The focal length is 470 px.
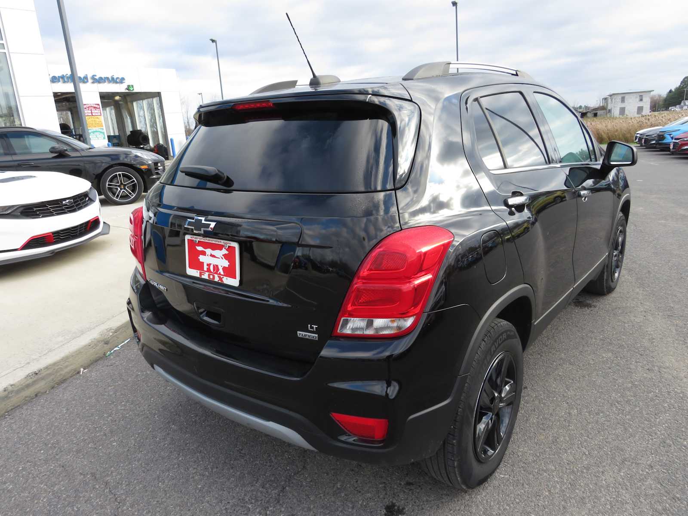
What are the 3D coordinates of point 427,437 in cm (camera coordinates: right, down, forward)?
(31, 66, 174)

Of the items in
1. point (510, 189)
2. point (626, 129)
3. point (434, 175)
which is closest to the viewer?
point (434, 175)

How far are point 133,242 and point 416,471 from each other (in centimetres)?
179

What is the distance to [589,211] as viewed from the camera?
3.12 m

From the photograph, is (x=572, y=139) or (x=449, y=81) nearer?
(x=449, y=81)

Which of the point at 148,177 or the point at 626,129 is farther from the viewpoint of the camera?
the point at 626,129

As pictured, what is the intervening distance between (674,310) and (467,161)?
294cm

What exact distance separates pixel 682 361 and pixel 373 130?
2674mm

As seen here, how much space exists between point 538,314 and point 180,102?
1061 inches

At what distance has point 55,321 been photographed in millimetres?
3793

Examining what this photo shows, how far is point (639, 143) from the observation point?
74.8 feet

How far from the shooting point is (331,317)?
65.6 inches

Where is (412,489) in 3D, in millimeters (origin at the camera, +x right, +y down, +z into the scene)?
(305, 1035, 2117)

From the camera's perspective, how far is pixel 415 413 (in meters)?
1.67

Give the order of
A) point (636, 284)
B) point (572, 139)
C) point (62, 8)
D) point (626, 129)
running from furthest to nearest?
point (626, 129), point (62, 8), point (636, 284), point (572, 139)

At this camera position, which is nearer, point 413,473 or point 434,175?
point 434,175

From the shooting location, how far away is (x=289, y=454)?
2.37m

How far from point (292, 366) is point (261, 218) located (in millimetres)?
568

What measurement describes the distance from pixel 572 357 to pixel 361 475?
178 centimetres

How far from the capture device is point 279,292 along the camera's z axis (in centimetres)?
175

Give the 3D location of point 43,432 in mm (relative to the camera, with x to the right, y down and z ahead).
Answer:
(-1664, 968, 2625)

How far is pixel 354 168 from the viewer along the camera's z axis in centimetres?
176

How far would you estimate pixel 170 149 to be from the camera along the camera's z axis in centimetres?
2483
